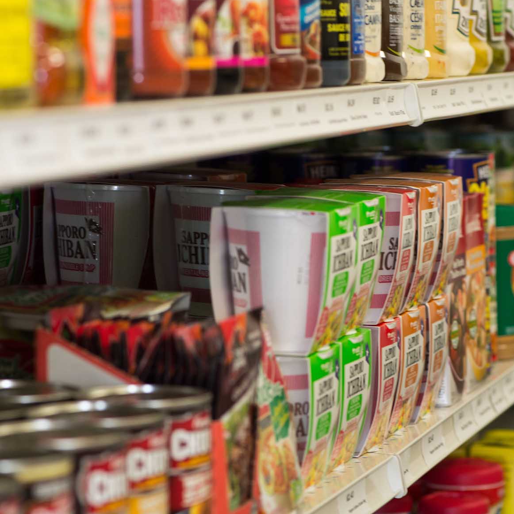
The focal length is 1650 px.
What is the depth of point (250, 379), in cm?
112.0
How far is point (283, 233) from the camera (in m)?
1.224
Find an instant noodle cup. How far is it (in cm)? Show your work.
Location: (284, 266)
Opposite edges: (230, 204), (339, 336)
Size in pixels = √((339 - 230)² + (336 - 204)²) = 171 px
Actual size ≈ 12.7 cm
Depth = focal length × actual size / size in pixels = 1650 × 12.7 / 171 = 122.5 cm
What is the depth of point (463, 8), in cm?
153.8
